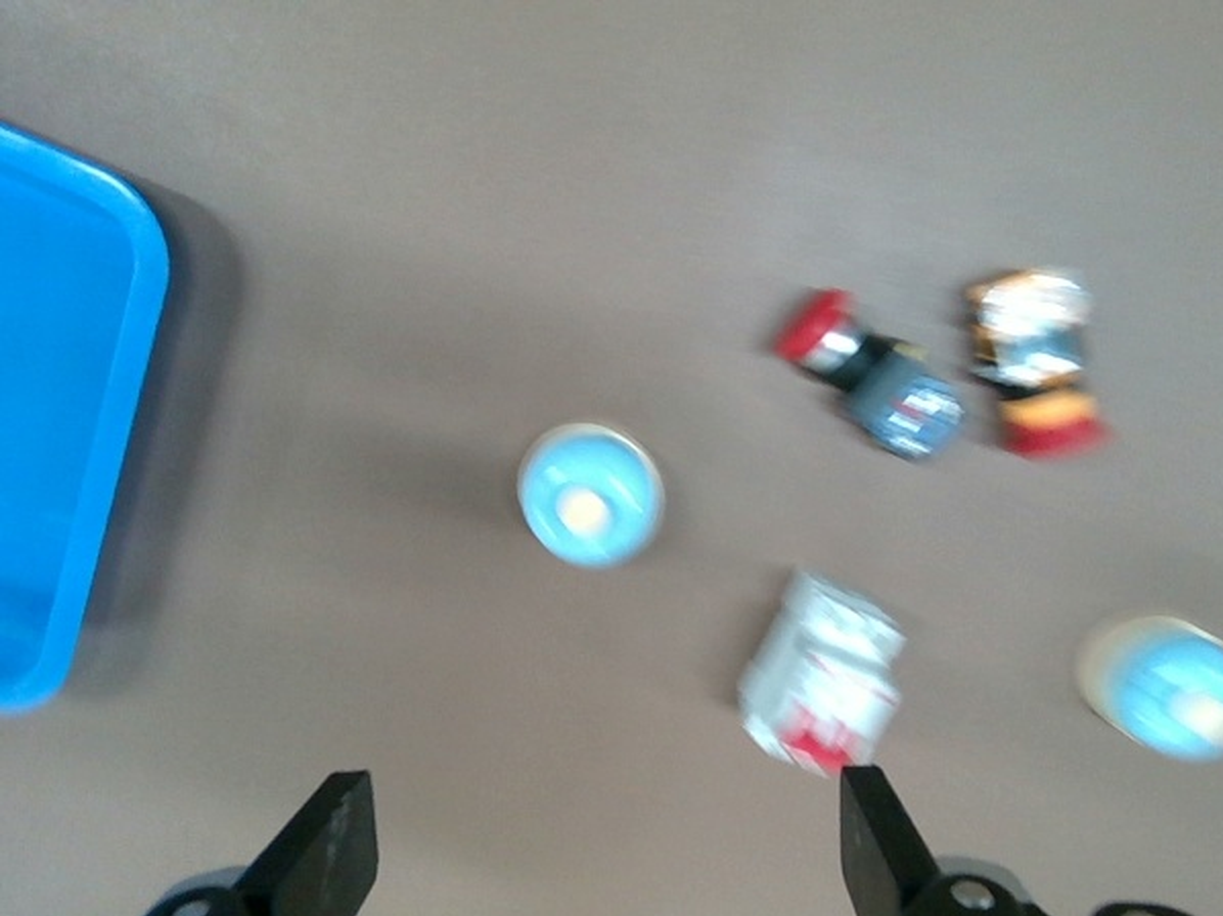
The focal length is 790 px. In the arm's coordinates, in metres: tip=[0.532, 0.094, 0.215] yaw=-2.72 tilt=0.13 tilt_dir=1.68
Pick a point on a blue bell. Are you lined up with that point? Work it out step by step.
Blue bell: pixel (590, 497)
Spot straight below the gripper: (646, 530)
Gap right in the image: about -0.023 m
Gap up in the image: about 0.018 m
Image right, in the arm's axes = (cos(yaw), sin(yaw)) = (cos(-2.72), sin(-2.72)) = (-0.912, -0.409)
Image up, in the arm's axes = (-sin(yaw), cos(yaw)) = (0.409, -0.912)
Move = gap right * image right + gap up * image up = -0.023 * (-0.912, -0.409) + 0.018 * (0.409, -0.912) = (0.028, -0.007) m
Target = tip + move = (0.532, 0.094) + (0.028, -0.007) = (0.560, 0.087) m
Length of the move = sqrt(0.028^2 + (-0.007)^2) = 0.029 m
Lined up (within 0.02 m)? 0.029 >= 0.02, so no
